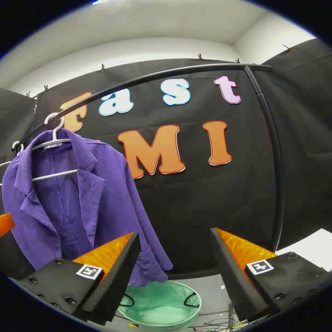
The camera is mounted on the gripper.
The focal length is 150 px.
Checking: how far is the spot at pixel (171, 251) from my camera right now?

93.3cm

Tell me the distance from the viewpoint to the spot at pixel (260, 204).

93.2cm

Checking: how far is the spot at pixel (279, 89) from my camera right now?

90.7cm

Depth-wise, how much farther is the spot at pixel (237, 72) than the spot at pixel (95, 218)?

60.3cm

